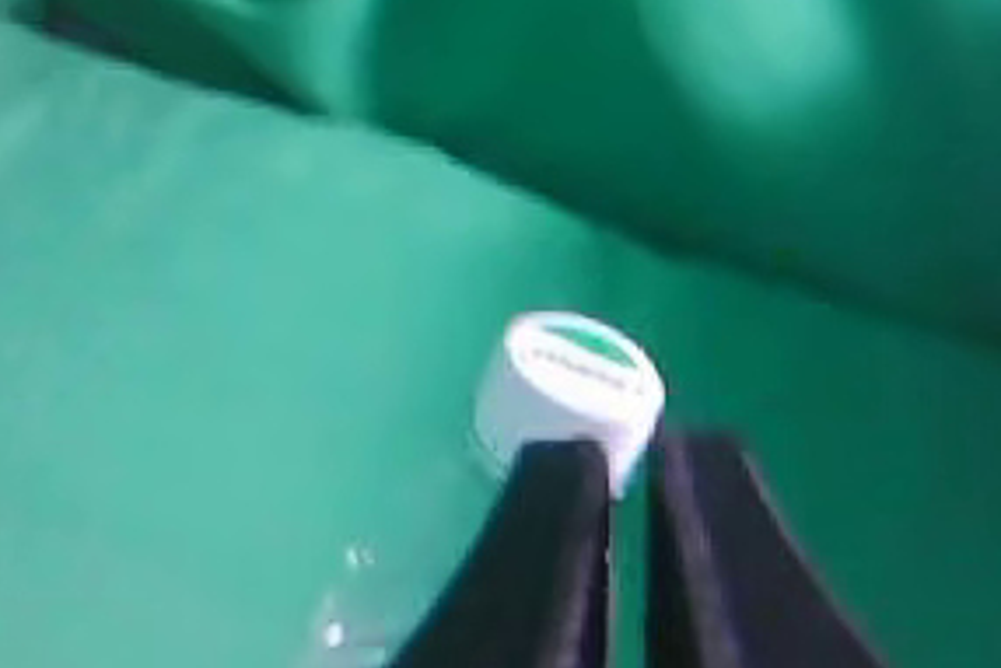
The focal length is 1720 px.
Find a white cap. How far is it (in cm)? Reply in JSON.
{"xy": [565, 386], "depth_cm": 30.0}
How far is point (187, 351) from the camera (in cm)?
61.1
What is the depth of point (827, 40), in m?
0.77
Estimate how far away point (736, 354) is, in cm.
73.7
